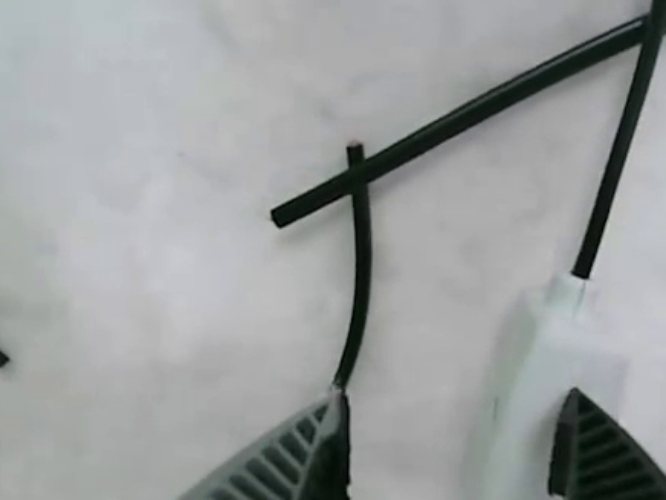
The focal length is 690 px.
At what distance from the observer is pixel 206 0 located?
0.140m

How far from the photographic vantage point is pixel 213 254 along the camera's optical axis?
0.506 ft

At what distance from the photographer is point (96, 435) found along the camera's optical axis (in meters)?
0.170

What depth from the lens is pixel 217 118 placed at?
0.479ft

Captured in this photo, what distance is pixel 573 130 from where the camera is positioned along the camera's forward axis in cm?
13.7

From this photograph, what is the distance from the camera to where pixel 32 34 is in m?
0.146

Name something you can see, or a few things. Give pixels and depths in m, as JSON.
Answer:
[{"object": "white plug", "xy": [535, 401], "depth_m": 0.146}]

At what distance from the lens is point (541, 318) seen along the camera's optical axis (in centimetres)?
14.4

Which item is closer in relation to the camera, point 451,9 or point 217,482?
point 217,482

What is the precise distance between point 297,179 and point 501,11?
0.052 meters

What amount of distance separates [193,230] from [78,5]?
48mm

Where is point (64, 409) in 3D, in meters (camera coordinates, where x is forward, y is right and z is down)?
(0.170, -0.064, 0.038)

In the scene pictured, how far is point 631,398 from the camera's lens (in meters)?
0.151

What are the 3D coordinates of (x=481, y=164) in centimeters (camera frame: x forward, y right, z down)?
(14.1, 3.1, -1.8)

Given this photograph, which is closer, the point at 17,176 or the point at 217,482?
the point at 217,482

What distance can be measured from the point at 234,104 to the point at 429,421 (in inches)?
3.26

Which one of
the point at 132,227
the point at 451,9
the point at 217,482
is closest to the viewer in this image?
the point at 217,482

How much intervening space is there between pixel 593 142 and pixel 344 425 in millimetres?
75
